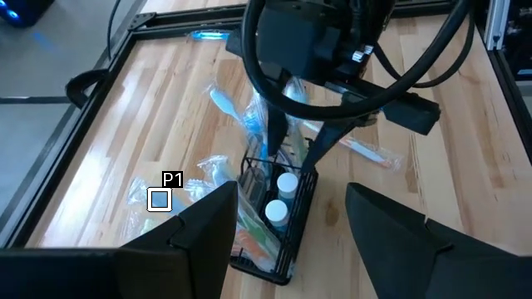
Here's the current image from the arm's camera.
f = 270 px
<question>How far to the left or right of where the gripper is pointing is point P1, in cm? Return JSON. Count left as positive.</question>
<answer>{"left_cm": 9.7}</answer>
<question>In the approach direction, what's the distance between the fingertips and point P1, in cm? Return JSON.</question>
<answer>{"estimate_cm": 9.3}</answer>
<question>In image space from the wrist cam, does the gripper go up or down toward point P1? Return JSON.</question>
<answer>{"estimate": "down"}</answer>
